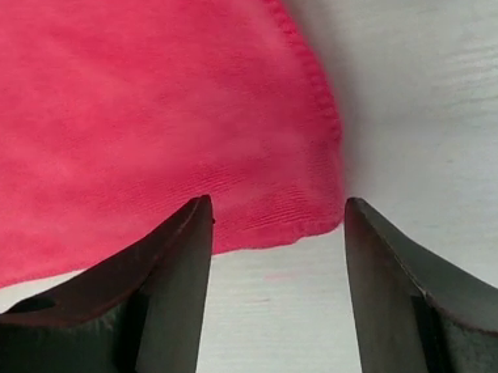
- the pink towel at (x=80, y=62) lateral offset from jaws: 7 cm to the left
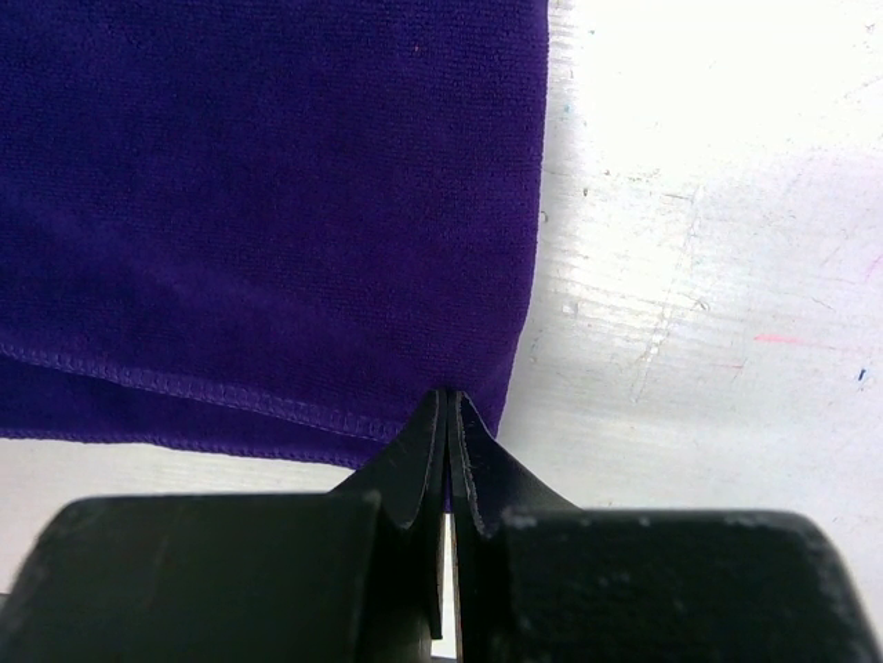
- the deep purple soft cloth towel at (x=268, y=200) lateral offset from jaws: 5 cm to the left
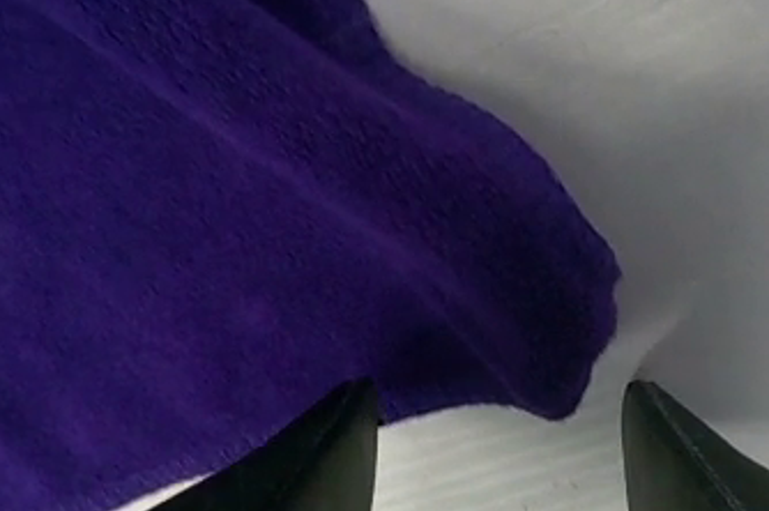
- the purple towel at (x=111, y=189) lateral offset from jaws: 6 cm to the left
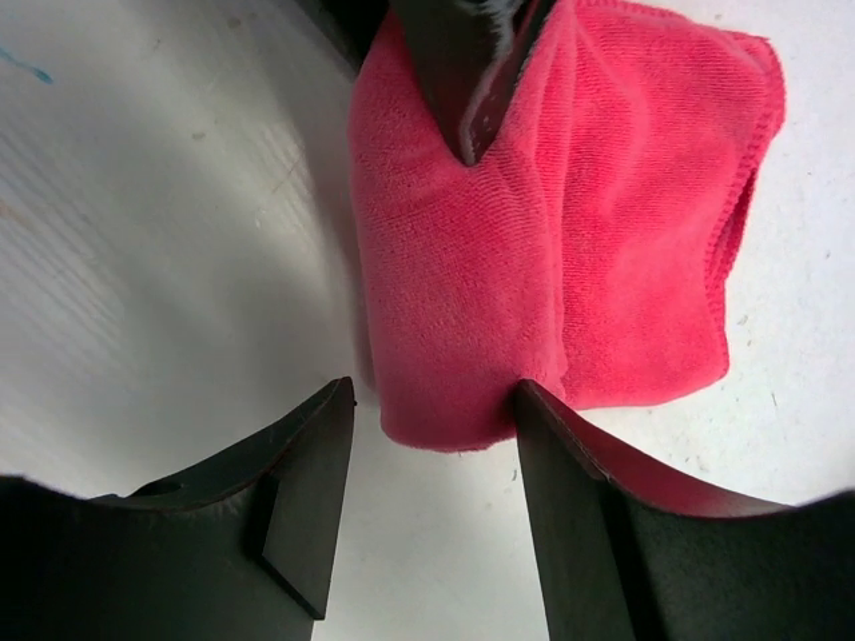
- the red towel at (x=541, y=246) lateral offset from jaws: 3 cm to the right
